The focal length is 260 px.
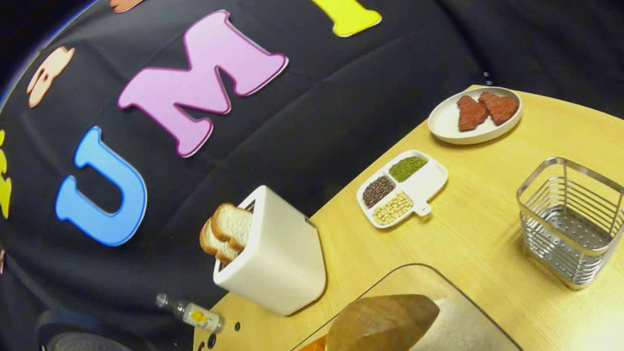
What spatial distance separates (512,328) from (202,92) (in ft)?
2.402

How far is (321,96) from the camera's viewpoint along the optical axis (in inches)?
24.48

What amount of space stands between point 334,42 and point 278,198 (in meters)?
0.472

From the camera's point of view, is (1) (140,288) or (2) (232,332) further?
(1) (140,288)

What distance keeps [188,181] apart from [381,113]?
21.18 inches

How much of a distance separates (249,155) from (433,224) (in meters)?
0.459

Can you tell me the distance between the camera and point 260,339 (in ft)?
1.302

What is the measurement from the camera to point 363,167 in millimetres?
699

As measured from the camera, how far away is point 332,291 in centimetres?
37.3

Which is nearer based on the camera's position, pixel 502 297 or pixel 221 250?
pixel 502 297

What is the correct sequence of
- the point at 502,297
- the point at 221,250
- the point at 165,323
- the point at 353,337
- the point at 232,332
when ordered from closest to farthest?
the point at 353,337, the point at 502,297, the point at 221,250, the point at 232,332, the point at 165,323

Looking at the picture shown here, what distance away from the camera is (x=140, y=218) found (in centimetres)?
57.8

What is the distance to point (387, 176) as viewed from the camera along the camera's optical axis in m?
0.493

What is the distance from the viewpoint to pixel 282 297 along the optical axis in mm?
367

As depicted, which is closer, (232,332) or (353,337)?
(353,337)

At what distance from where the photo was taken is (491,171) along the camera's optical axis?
32.1 centimetres

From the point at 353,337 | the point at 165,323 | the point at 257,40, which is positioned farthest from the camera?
the point at 165,323

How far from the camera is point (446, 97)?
69.3cm

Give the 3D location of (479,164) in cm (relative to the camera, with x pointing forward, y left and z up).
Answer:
(34.9, -26.6, 3.3)

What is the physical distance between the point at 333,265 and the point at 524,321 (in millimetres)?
331

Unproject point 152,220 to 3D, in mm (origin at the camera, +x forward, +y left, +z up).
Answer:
(592, 441, -111)

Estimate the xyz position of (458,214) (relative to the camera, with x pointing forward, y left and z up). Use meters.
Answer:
(0.313, -0.205, -0.055)

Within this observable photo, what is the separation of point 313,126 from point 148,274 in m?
0.690
